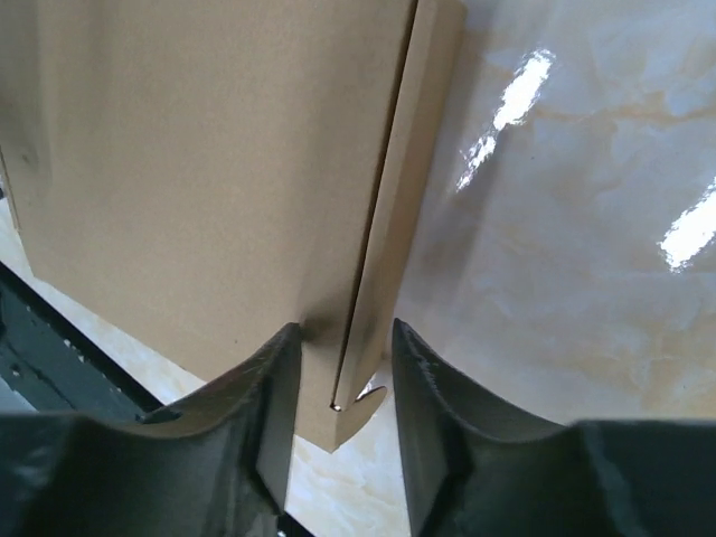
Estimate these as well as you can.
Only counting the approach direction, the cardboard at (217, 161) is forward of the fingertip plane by 3.9 cm.
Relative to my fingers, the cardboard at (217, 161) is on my left.
